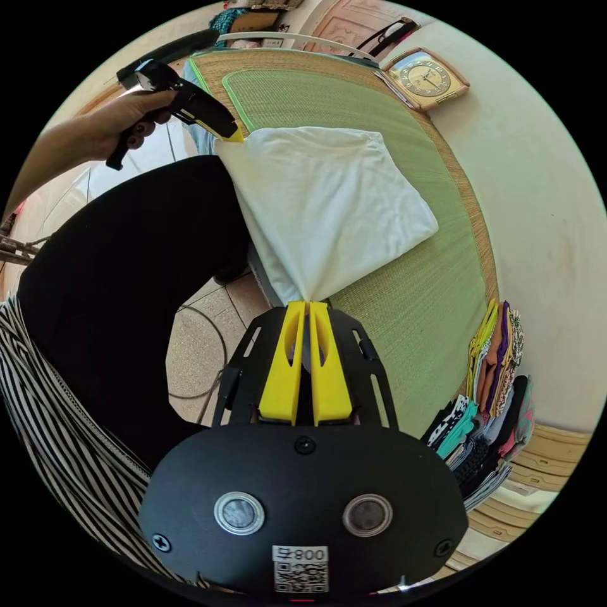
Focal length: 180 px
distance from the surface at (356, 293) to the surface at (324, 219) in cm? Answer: about 15.7 cm
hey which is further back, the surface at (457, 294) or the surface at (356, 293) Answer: the surface at (457, 294)
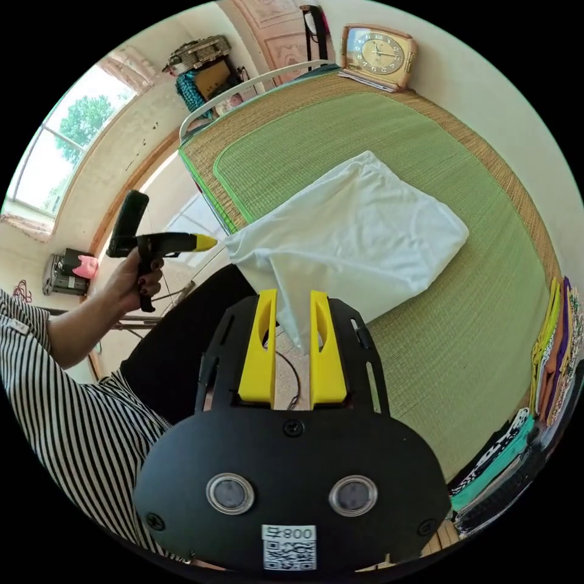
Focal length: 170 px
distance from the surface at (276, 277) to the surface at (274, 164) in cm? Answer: about 36.2 cm
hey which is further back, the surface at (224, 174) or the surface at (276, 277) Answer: the surface at (224, 174)
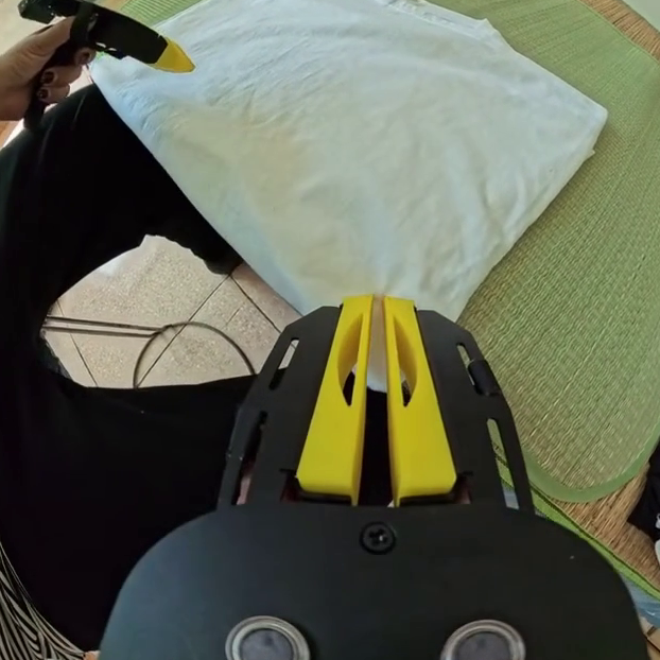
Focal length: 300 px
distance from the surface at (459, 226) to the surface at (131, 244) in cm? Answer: about 61.0 cm
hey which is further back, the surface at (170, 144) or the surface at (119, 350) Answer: the surface at (119, 350)
